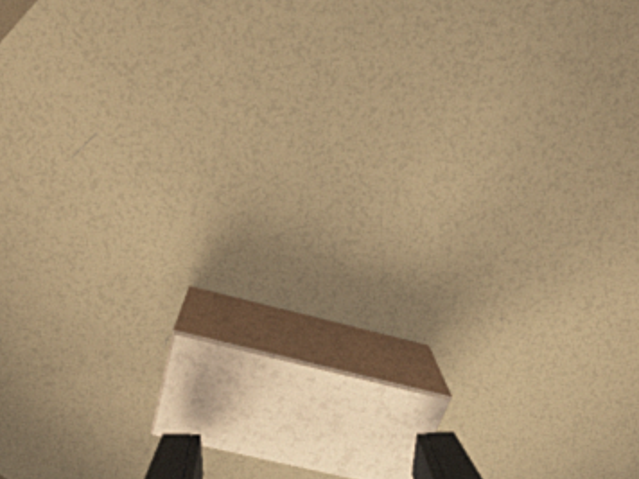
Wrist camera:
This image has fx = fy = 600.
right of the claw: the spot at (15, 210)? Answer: No
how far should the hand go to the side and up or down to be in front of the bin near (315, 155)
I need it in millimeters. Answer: Right by 3mm, up by 65mm
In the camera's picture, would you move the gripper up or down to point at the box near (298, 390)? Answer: Up
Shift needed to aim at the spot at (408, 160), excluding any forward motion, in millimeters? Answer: Right by 27mm, up by 64mm
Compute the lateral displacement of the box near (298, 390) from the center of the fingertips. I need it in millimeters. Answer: Left by 2mm
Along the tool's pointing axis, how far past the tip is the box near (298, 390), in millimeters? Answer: 8mm
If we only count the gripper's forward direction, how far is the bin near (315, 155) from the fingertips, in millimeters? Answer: 37mm
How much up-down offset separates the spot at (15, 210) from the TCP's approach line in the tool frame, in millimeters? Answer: Up by 51mm
